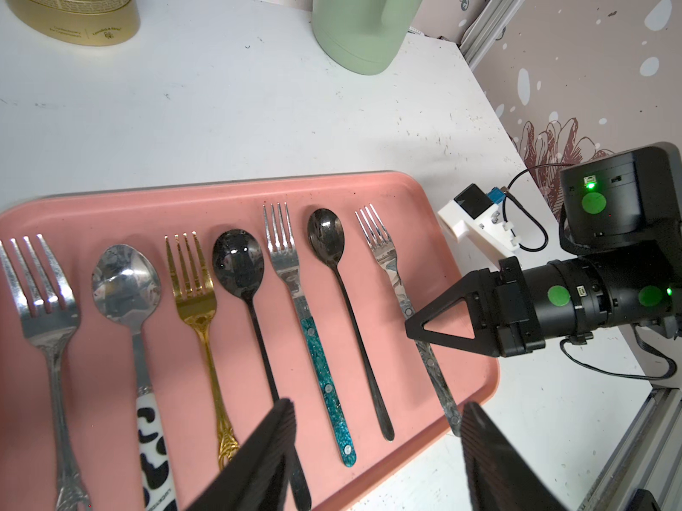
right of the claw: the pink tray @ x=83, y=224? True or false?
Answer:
False.
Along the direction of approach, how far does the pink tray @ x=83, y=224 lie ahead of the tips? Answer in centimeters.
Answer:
Around 14 centimeters.
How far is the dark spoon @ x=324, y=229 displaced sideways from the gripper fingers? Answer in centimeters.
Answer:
Left by 6 centimeters.
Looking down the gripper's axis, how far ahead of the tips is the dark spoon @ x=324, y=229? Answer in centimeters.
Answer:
Around 20 centimeters.
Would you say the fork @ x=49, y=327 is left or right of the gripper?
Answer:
Left.
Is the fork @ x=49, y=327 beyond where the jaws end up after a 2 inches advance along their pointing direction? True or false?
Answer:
True.
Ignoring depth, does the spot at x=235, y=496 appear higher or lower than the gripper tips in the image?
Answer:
Lower.
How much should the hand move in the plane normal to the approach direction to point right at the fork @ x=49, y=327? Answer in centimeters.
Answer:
Left by 22 centimeters / down by 4 centimeters.
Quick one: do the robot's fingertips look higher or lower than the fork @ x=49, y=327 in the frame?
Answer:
Lower.
